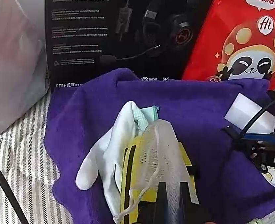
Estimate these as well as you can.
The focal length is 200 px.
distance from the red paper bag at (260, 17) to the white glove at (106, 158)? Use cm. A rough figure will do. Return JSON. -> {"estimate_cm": 29}
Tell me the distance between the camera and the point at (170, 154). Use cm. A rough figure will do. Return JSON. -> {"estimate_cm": 13}
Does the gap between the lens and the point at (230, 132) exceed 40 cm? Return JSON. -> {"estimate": false}
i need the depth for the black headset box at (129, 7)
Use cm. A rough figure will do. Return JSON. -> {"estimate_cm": 22}
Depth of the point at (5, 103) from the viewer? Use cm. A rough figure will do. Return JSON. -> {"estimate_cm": 21}
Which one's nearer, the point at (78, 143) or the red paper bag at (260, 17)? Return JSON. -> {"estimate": "point at (78, 143)"}
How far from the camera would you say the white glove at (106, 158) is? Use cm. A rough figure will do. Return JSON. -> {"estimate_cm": 19}
